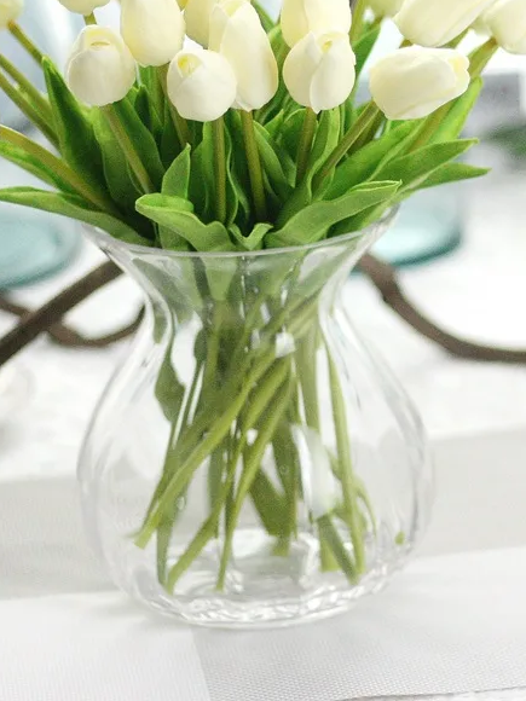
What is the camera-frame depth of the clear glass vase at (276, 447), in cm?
107.7
